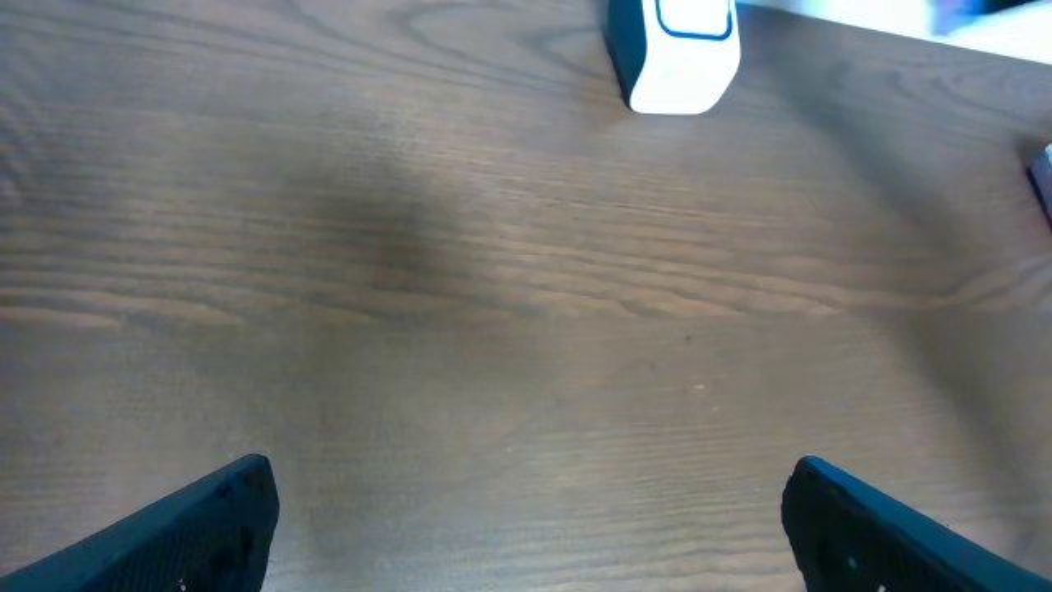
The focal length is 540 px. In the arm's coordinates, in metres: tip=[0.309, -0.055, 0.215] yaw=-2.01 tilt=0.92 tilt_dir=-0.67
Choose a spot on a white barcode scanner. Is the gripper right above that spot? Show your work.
White barcode scanner: at (674, 46)
Spot straight below the gripper: (406, 521)
Offset right in the image ~ 0.158 m
Offset up in the image ~ 0.333 m
Image right, in the arm's axes = (cos(yaw), sin(yaw)) = (cos(-2.01), sin(-2.01)) = (-0.425, -0.905)
Image up, in the arm's axes = (-sin(yaw), cos(yaw)) = (0.905, -0.425)
Move = offset right * image right + offset up * image up = 0.158 * (-0.425, -0.905) + 0.333 * (0.905, -0.425) = (0.234, -0.285) m
Goal = tip + move = (0.309, -0.055) + (0.234, -0.285) = (0.543, -0.340) m
Length of the move = sqrt(0.234**2 + (-0.285)**2) = 0.369 m
Lined up (within 0.02 m)? 0.369 >= 0.02, so no
